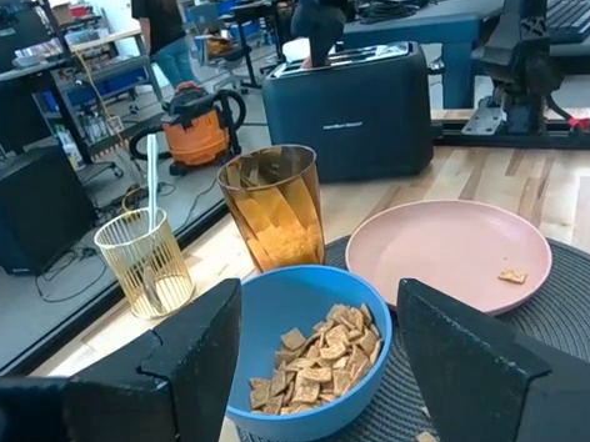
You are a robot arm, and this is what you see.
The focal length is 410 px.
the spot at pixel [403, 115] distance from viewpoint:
56.7 cm.
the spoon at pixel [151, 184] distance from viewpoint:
46.1 cm.
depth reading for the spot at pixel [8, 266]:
233.0 cm.
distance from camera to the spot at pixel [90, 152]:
352.0 cm.
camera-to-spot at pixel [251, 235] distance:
36.4 cm.
